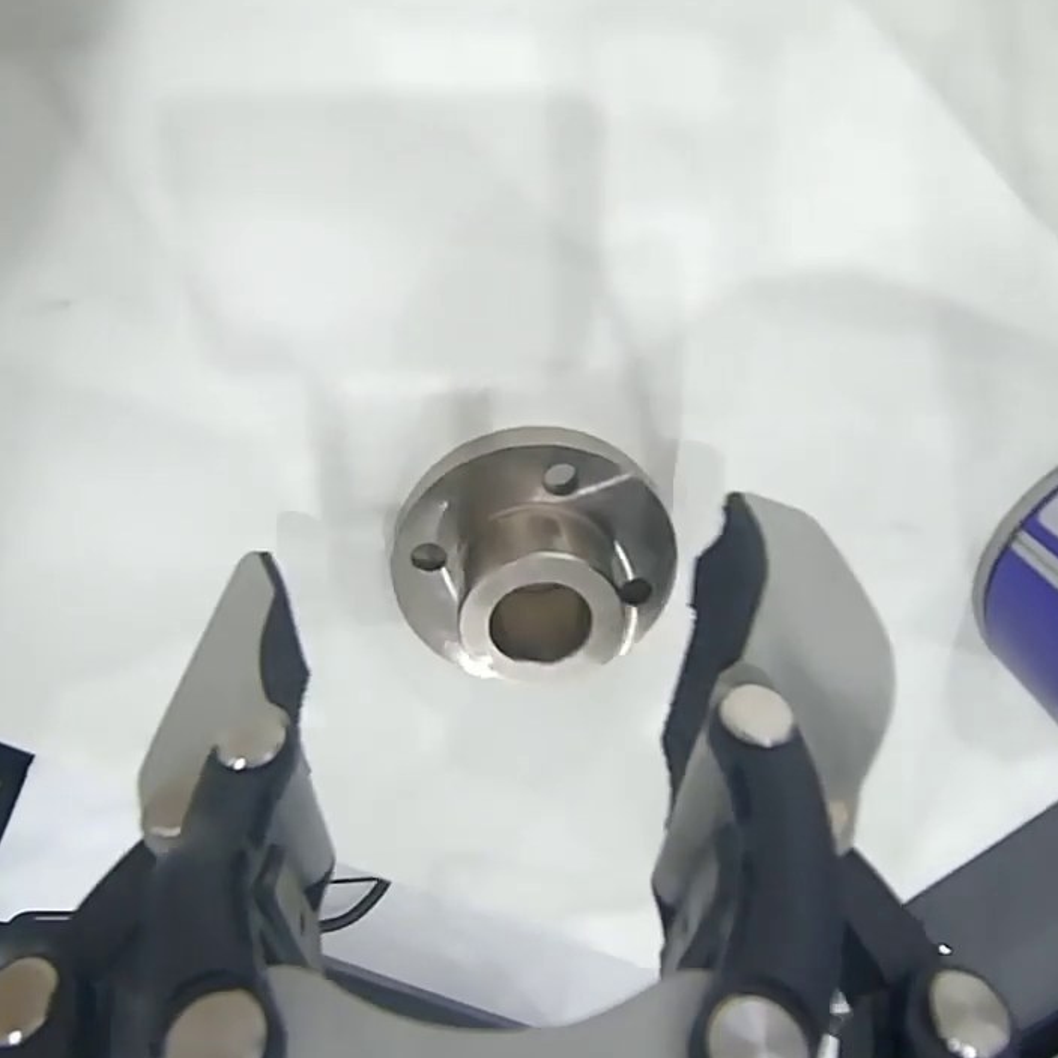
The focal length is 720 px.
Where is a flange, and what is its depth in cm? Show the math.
Pixel: (534, 579)
Endpoints: (389, 565), (675, 536)
Apparent size = √((675 − 389)² + (565 − 536)²) = 287 px
Physical size ≈ 5.4 cm
Depth = focal length × physical size / apparent size = 720 × 5.4 / 287 = 13.5 cm
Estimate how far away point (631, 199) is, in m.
0.111
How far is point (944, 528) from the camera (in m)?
0.144
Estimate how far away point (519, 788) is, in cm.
18.6
